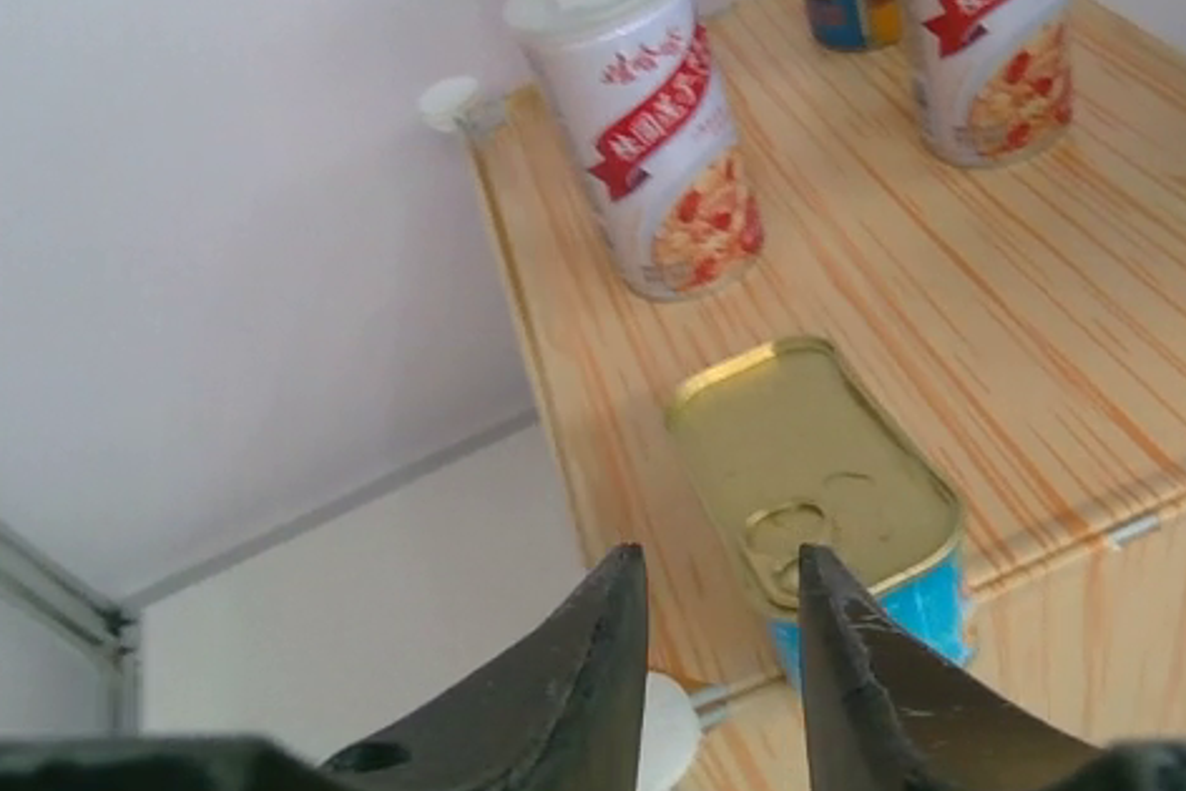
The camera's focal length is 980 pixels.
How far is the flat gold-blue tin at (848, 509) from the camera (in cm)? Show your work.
Physical span ≈ 5.2 cm
Opposite edges: (741, 565), (931, 467)
Span in the image = sqrt((931 - 741)^2 + (565 - 467)^2) = 214 px
Distance from the camera = focal length * physical span / span in the image = 980 * 5.2 / 214 = 23.8 cm
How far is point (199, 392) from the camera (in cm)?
71.3
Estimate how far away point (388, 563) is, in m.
0.75
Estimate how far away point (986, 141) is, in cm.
39.6
